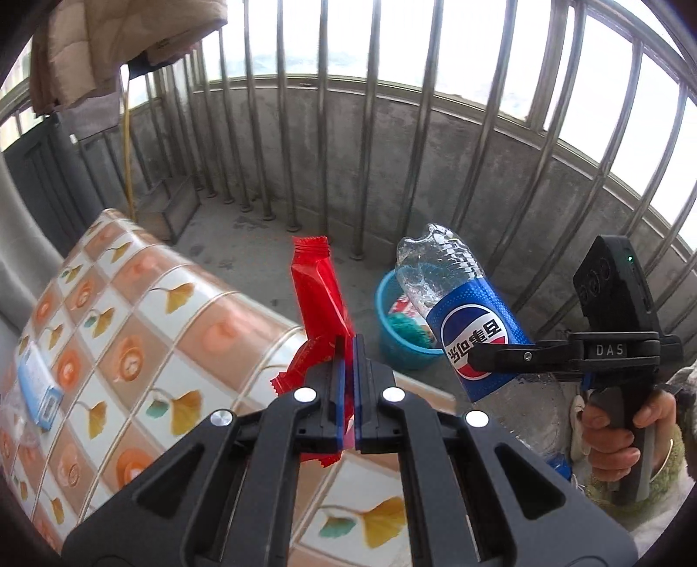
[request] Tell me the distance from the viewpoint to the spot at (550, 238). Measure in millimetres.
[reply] 663 millimetres
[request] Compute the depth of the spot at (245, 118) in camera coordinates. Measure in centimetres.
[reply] 84.0 centimetres
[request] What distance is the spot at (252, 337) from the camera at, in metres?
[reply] 0.247 metres
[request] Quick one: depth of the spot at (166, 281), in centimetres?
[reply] 28.8 centimetres
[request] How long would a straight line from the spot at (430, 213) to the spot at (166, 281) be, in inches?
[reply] 31.7 inches
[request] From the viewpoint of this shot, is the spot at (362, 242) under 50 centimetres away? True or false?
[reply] false
